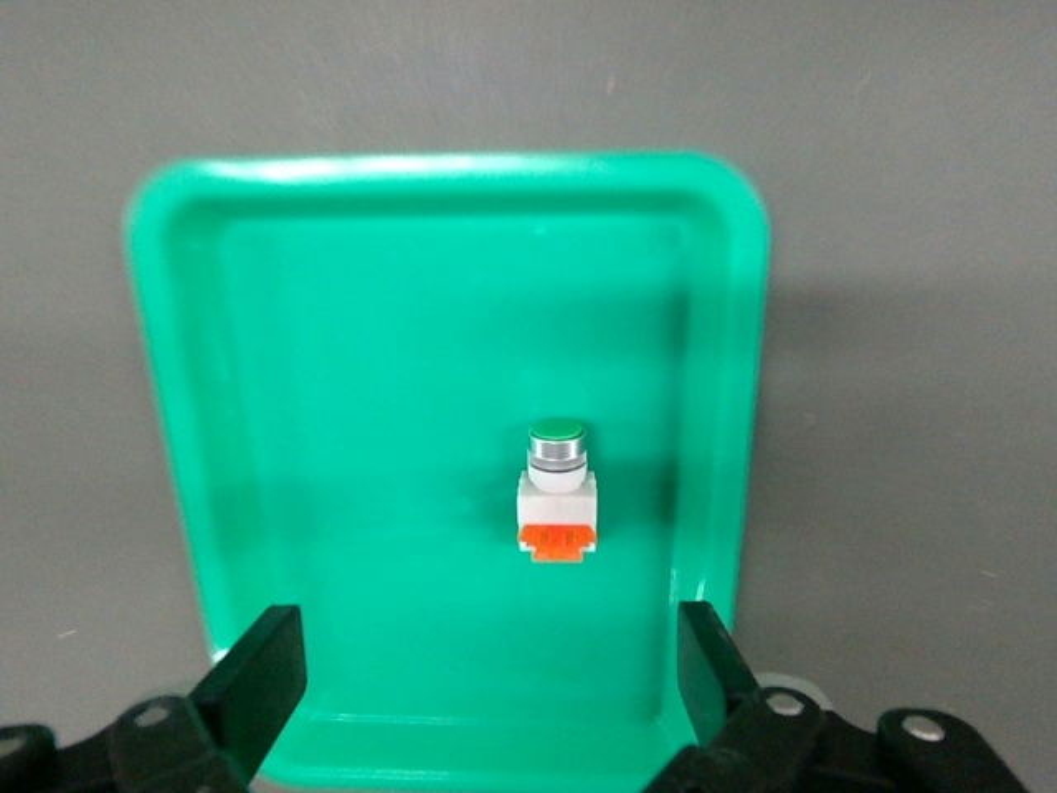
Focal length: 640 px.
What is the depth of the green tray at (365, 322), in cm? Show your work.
Physical size ≈ 26.1 cm
Opposite edges: (174, 476), (745, 472)
Size in pixels = √((745 - 174)² + (476 - 472)²) = 571 px
Distance = focal length × physical size / size in pixels = 640 × 26.1 / 571 = 29.3 cm
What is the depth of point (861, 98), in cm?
25.7
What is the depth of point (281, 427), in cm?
31.3
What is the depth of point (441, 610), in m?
0.34
